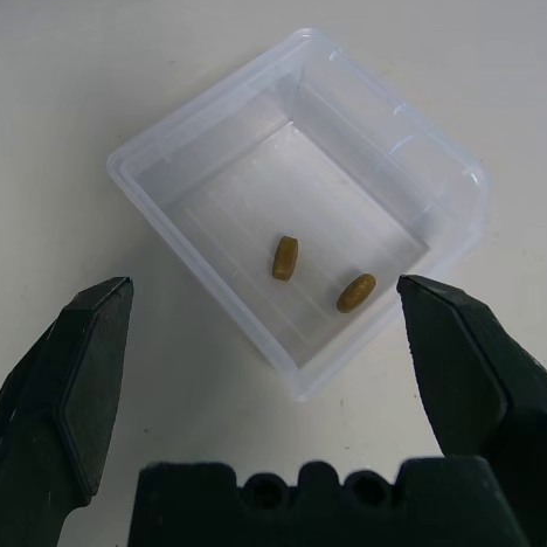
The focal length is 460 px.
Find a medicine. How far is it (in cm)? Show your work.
Pixel: (286, 256)
Opposite edges: (281, 279), (289, 238)
Apparent size = √((289 - 281)² + (279 - 238)²) = 42 px
Actual size ≈ 1.8 cm
Depth = focal length · actual size / apparent size = 460 · 1.8 / 42 = 19.7 cm
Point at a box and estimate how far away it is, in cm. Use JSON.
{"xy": [296, 207], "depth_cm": 20.7}
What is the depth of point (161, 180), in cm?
20.9
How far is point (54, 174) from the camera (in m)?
0.215
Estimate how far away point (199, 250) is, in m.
0.198
